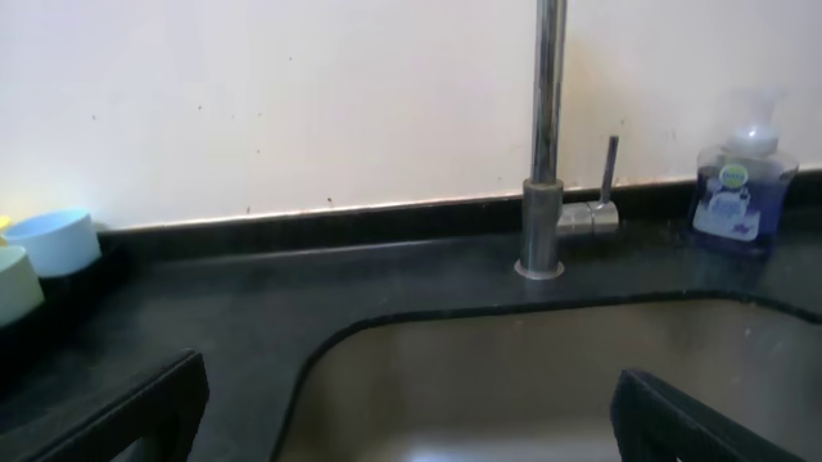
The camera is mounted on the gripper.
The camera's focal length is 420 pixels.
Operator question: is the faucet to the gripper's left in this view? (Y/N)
N.
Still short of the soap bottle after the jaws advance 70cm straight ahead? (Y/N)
N.
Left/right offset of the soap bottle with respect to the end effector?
Right 31.6cm.
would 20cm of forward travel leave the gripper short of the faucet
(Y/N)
Y.
